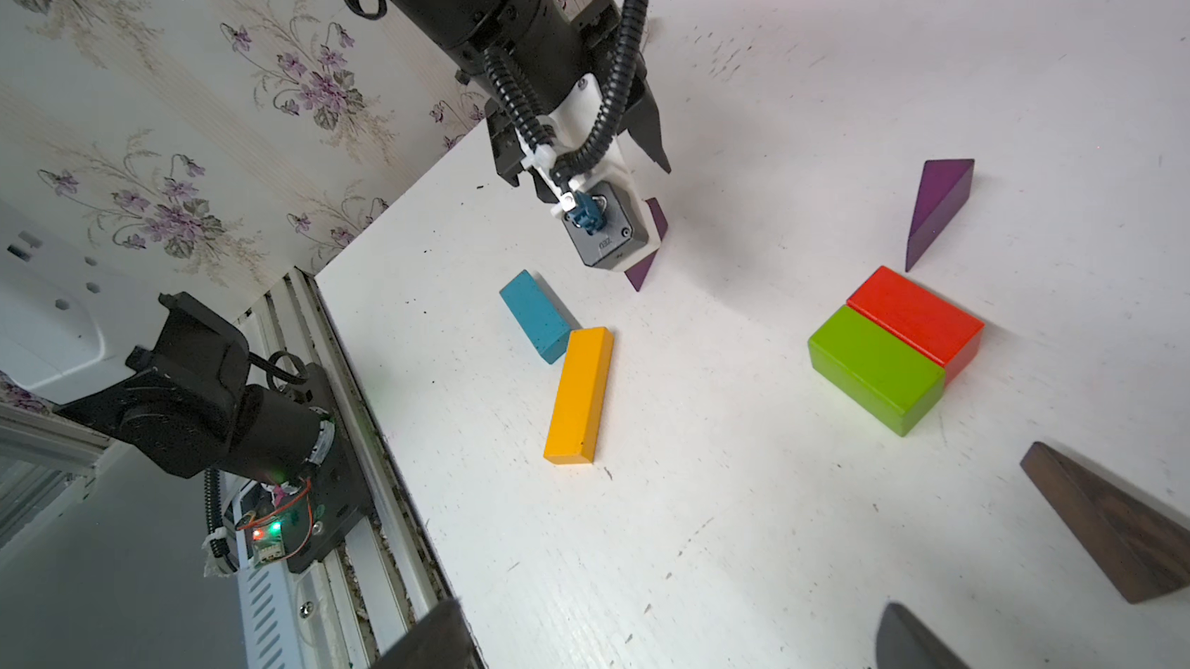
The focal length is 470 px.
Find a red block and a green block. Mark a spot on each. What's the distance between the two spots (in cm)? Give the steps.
Red block: at (900, 305), depth ≈ 24.9 cm
Green block: at (862, 358), depth ≈ 24.4 cm
Gap in the image plane ≈ 3.4 cm
Depth gap = 24.9 - 24.4 = 0.5 cm
Straight-line distance = √(gap in the image plane² + depth gap²) = √(3.4² + 0.5²) = 3.4 cm
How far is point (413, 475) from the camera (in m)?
0.36
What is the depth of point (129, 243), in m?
0.49
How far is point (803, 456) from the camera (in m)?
0.26
